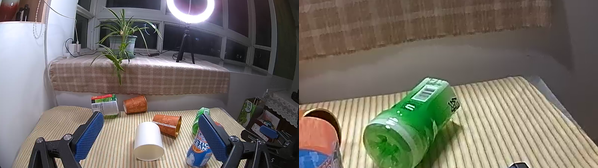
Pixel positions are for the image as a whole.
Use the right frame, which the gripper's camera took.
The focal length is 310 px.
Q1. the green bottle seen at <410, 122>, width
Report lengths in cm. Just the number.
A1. 5.8

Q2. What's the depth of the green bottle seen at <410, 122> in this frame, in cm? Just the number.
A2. 30.5

